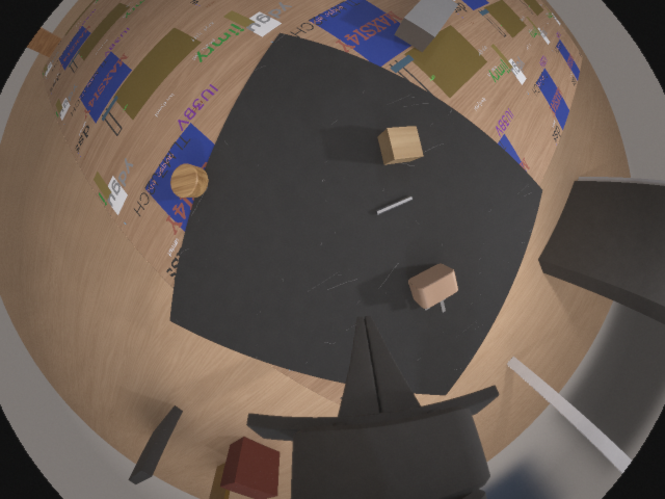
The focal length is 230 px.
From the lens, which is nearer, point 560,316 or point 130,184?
point 130,184

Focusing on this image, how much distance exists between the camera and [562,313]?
134.4cm

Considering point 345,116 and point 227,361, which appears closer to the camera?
point 345,116

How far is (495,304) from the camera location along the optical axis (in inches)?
10.22

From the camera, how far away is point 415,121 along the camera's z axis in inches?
8.03

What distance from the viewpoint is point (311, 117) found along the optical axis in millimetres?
195

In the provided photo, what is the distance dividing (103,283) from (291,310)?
1541 millimetres

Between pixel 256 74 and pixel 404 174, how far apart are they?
18.8 cm

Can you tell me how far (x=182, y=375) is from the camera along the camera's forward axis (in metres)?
1.057

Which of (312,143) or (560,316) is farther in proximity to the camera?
(560,316)

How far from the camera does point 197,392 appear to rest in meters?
1.089

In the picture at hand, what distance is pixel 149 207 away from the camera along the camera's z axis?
0.633 feet

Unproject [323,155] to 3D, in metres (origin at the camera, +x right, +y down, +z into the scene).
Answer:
(-0.008, -0.089, 0.203)

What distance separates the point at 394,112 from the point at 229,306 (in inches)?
10.53

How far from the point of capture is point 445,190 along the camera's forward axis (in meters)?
0.221

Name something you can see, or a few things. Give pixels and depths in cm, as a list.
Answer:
- charger (433, 286): 20.6 cm
- block (400, 145): 18.0 cm
- cylinder (188, 181): 17.1 cm

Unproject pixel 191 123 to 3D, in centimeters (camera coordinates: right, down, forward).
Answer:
(-14.8, -13.2, 18.2)

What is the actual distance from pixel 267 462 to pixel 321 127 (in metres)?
1.952
